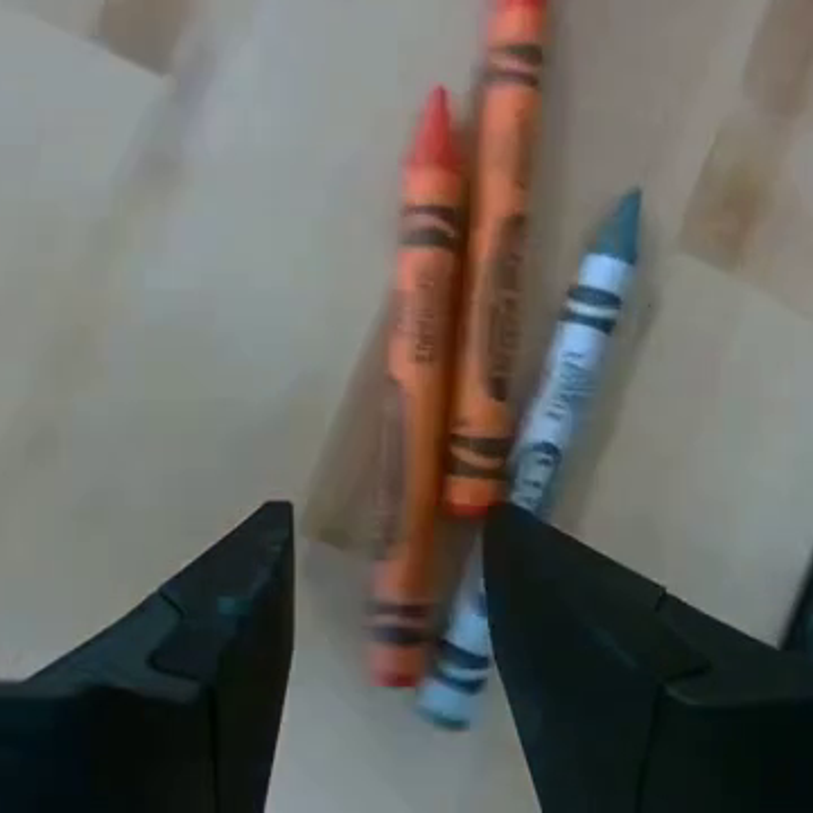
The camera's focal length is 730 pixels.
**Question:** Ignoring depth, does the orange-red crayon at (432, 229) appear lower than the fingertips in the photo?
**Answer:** no

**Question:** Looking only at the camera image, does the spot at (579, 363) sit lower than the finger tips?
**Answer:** no

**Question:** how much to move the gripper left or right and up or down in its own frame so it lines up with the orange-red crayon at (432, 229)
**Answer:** right: 0.6 centimetres, then up: 4.3 centimetres

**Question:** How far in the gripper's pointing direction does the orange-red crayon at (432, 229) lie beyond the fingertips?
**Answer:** roughly 1.9 centimetres

